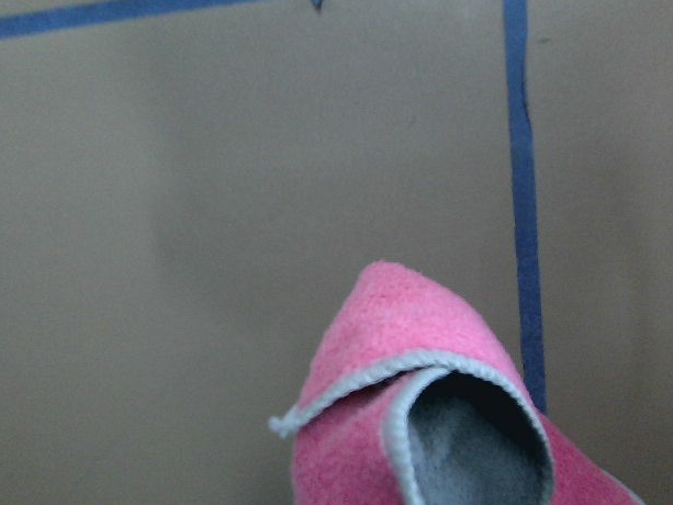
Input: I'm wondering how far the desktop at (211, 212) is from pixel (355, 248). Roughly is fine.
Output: 0.07 m
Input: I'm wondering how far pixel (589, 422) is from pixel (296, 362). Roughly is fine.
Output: 0.14 m
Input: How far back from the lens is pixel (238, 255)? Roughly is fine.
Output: 0.24 m
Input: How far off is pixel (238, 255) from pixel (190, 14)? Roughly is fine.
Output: 0.11 m
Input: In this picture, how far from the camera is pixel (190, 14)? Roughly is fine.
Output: 0.24 m
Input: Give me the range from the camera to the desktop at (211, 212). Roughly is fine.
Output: 0.24 m
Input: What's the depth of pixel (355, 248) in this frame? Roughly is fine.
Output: 0.24 m
